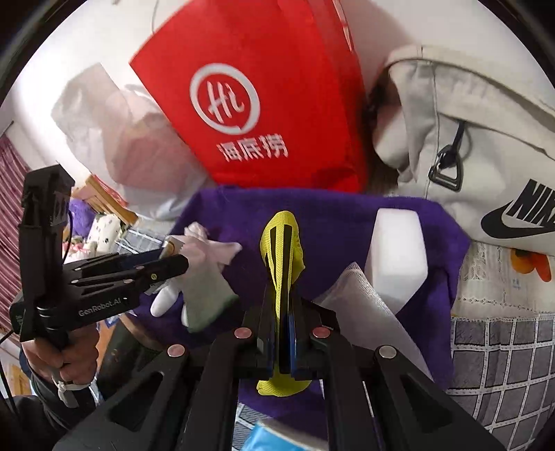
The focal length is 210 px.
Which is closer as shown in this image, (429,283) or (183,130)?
(429,283)

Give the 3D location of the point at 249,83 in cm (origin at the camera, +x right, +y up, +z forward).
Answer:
(-2.9, 13.5, 15.3)

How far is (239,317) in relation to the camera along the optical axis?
0.206 meters

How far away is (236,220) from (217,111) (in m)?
0.146

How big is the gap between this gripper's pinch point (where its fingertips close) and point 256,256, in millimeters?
121

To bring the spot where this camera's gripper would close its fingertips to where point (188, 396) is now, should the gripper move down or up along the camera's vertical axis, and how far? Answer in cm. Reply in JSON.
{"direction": "down", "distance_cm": 1.8}

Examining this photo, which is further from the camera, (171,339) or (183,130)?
(183,130)

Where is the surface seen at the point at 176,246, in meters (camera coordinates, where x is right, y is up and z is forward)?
(-0.100, -0.010, 0.186)

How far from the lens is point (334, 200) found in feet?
0.705

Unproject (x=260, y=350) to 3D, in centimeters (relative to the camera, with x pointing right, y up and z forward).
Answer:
(-0.8, -4.2, 7.0)

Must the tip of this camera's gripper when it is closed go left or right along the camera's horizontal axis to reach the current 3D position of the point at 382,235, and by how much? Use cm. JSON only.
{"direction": "right", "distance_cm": 6.1}

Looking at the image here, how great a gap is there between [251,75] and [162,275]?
18.7 centimetres

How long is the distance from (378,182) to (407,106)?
0.404ft

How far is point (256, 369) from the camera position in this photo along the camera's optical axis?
6.3 centimetres

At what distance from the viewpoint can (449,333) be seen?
0.362 ft

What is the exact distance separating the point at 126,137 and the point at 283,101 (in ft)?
0.814

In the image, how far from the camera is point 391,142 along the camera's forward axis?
176 mm

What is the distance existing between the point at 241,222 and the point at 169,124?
9.79 inches

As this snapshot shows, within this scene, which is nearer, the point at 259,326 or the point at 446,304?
the point at 259,326

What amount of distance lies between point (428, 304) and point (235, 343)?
148 mm

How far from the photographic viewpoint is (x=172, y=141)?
0.977ft

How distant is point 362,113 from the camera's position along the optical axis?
186mm

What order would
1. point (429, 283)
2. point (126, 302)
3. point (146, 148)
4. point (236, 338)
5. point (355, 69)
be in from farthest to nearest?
point (146, 148) → point (355, 69) → point (429, 283) → point (126, 302) → point (236, 338)

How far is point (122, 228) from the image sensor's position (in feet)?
3.145

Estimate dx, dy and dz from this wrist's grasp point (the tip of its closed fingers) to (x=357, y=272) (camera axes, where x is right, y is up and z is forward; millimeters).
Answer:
(49, 13, 5)

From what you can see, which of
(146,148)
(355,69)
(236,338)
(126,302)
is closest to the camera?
(236,338)

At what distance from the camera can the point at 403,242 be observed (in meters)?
0.111
